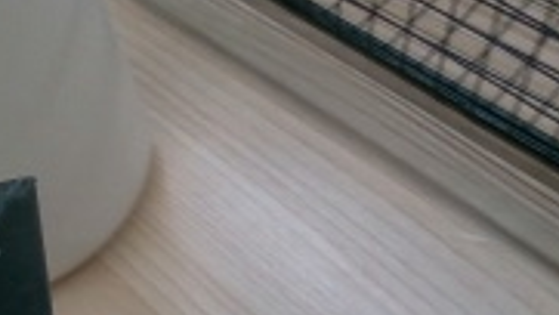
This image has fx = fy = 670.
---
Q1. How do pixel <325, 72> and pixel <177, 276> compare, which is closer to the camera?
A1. Going with pixel <177, 276>.

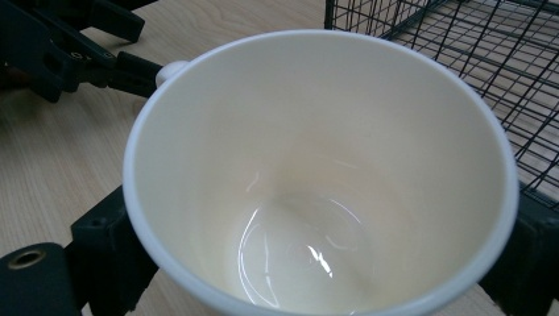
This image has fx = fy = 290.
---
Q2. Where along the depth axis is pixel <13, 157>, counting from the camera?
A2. It's 7.5 inches away.

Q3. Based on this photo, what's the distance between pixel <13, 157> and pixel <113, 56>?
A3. Estimated: 3.9 inches.

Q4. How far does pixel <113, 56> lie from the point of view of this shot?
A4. Pixel <113, 56> sits about 6.7 inches away.

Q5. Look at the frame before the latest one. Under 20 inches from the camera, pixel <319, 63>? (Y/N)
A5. Y

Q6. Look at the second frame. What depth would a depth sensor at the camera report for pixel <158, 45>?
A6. 10.3 inches from the camera.

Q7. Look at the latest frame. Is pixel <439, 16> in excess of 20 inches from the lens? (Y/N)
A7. N

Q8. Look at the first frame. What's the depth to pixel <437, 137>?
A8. I'd say 7.9 inches.

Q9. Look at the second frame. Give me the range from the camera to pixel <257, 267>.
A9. Somewhere near 4.4 inches.

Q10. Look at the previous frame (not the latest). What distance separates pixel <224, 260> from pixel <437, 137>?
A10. I get 2.9 inches.

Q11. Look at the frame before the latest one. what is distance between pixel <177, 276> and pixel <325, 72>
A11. Close to 3.2 inches.

